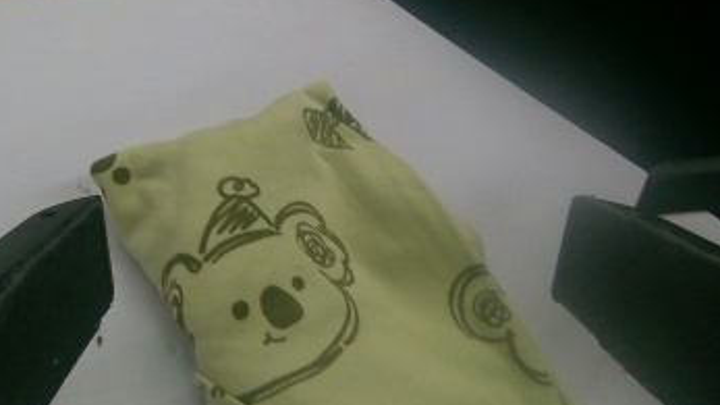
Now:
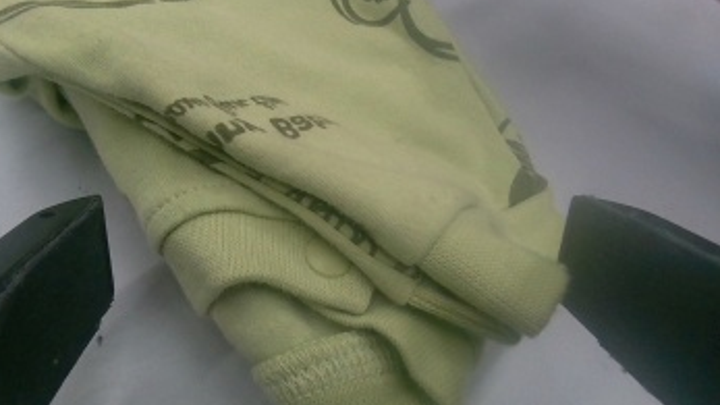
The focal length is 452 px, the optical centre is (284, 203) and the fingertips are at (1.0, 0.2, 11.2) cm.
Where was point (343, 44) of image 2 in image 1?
[466, 363]
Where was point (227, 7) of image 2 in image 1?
[381, 334]
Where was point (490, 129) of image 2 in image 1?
out of view
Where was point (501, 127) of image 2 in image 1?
out of view
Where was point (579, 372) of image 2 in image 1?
out of view
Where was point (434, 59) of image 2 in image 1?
[534, 384]
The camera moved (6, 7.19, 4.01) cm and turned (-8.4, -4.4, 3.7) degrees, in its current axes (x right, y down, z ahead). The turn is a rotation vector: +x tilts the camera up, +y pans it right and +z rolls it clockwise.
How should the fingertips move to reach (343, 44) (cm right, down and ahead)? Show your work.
Same point in image 1: (466, 363)
Lens distortion: small
With the camera's turn undone = (466, 363) rotated by (8.4, 4.4, -3.7) degrees = (508, 283)
Parallax in y = 283 - 44 = 239 px
Pixels from centre = 283 - 203 = 80 px
Depth = (focal length × move down - pixels from centre × move ahead) / parallax = (452 × 7.19 - 80 × 4.01) / 239 = (3249.88 - 320.8) / 239 = 2929.08 / 239 = 12.3 cm
Right of the camera = (x - centre x) × depth / focal length = (343 - 284) × 12.3 / 452 = 1.6 cm
Down from the camera = (y - centre y) × depth / focal length = (44 - 203) × 12.3 / 452 = -4.3 cm
From the fingertips = (right, down, depth) - fingertips = (1.6, -4.3, 12.3) - (1.0, 0.2, 11.2) = (0.6, -4.5, 1.1) cm
If I closed now, would that point be between the fingertips? no
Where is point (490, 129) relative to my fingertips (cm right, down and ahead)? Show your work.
Same point in image 1: out of view, so can't triangulate
Depth ≈ 11.1 cm
Right of the camera = (x - centre x) × depth / focal length = (490 - 284) × 11.1 / 452 = 5.1 cm
Down from the camera = (y - centre y) × depth / focal length = (129 - 203) × 11.1 / 452 = -1.8 cm
From the fingertips = (right, down, depth) - fingertips = (5.1, -1.8, 11.1) - (1.0, 0.2, 11.2) = (4.1, -2.0, -0.1) cm
If I closed now, would that point be between the fingertips? no
